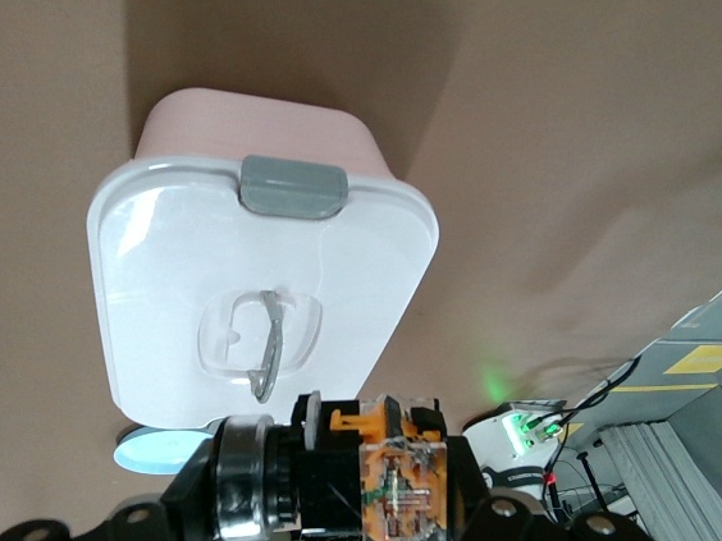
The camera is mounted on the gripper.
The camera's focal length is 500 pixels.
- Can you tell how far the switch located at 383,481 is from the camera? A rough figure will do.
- 13 cm.
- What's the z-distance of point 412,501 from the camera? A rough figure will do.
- 13 cm.
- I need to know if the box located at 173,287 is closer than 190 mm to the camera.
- No.
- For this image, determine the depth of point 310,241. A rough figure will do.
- 33 cm.
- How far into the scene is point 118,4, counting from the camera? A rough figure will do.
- 35 cm.
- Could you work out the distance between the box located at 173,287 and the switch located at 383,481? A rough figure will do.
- 26 cm.
